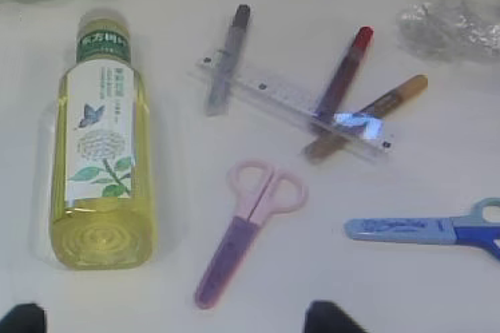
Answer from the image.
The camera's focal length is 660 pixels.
Q: If the arm must approach the yellow bottle near <102, 203> from the side without crossing over the pink scissors in the image, should it come from the left or right? Format: JSON
A: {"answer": "left"}
Q: A person stands across from the camera looking straight at it. To that person, is the yellow bottle near <102, 203> on the right or left side of the pink scissors? Format: JSON
A: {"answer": "right"}
